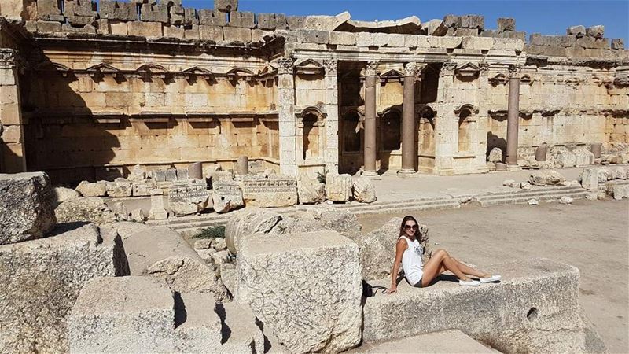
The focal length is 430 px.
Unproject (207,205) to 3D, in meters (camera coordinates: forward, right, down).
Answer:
(11.66, -2.88, 0.78)

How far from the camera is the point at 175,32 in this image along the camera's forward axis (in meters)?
17.8

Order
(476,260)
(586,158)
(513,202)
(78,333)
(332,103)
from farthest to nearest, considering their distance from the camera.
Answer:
(586,158)
(332,103)
(513,202)
(476,260)
(78,333)

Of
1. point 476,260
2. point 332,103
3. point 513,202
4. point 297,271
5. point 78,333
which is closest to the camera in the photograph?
point 78,333

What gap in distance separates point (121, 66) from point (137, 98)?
1.36 meters

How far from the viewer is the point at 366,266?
6.30m

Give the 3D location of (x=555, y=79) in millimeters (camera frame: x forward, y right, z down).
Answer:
(25000, 13977, -5677)

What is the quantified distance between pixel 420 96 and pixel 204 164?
34.8 ft

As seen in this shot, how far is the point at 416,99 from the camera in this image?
20734mm

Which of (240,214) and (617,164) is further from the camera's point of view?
(617,164)

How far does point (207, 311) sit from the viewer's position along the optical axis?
10.4 feet

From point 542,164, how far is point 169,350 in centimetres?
2239

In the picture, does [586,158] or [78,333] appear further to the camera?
[586,158]

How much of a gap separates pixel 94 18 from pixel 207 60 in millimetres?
4454

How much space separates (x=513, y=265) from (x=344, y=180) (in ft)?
26.8

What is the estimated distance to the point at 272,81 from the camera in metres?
18.2

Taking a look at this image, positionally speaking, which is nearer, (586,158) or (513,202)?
(513,202)

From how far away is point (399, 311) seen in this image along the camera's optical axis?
3938 millimetres

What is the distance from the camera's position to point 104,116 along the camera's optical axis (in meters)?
16.8

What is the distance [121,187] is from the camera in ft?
46.4

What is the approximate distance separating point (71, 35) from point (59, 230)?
49.7ft

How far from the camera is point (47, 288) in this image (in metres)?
3.28

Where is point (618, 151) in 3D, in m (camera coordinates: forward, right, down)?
(25.09, 17.69, -1.49)
